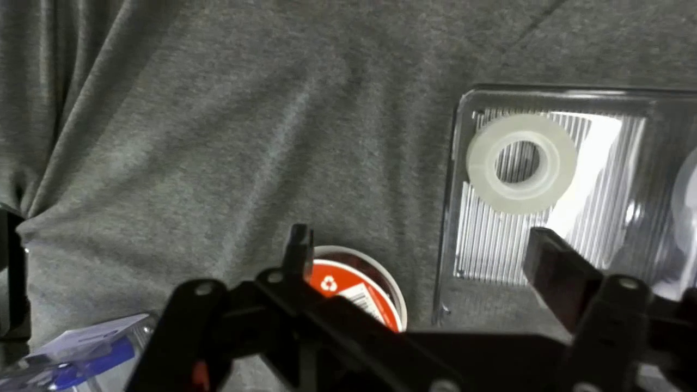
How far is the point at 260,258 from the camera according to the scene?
0.29 m

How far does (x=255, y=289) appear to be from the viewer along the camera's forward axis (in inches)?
4.45

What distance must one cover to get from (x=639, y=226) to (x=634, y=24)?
0.11 meters

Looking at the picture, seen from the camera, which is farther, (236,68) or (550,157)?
(236,68)

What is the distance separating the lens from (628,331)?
0.09 m

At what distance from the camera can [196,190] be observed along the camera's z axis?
0.932ft

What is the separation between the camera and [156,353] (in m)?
0.08

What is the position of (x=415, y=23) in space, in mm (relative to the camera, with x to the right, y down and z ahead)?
(37, -99, 225)

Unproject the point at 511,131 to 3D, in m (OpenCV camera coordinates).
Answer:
(0.092, -0.038, 0.225)

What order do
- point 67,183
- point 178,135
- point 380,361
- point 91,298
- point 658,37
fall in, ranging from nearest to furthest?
point 380,361 < point 658,37 < point 178,135 < point 67,183 < point 91,298

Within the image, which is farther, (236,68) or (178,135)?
(178,135)

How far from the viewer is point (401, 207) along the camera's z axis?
0.26 metres

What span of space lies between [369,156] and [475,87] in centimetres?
7.4

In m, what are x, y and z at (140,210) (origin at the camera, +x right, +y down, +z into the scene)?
(-0.155, 0.009, 0.297)

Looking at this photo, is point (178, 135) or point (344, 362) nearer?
point (344, 362)

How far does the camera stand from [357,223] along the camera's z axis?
266mm

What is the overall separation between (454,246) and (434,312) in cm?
5.0

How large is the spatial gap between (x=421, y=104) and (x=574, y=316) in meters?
0.15

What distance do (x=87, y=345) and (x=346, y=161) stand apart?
23.4cm

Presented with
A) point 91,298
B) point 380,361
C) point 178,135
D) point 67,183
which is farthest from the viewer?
point 91,298

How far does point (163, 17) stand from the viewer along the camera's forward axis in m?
0.25

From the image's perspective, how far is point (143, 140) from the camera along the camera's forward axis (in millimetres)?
279

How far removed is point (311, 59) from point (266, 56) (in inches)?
1.15
